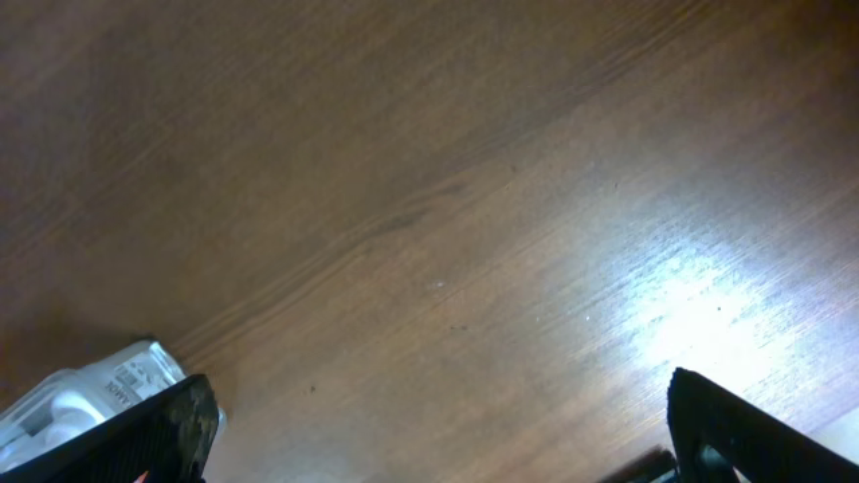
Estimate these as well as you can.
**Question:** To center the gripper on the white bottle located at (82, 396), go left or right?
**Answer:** left

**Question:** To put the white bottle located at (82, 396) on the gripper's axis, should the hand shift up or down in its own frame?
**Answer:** down

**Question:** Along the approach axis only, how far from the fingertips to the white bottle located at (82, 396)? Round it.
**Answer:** 16cm

